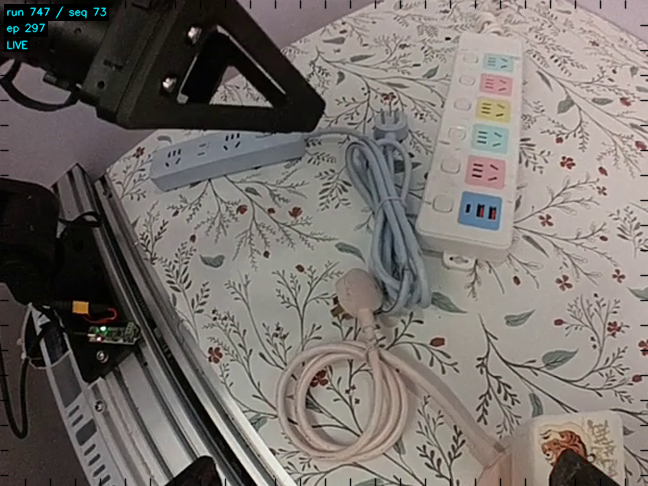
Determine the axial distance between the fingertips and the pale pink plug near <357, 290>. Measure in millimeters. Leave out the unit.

209

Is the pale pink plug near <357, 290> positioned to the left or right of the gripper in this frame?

left

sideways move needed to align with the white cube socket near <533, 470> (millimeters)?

right: 80

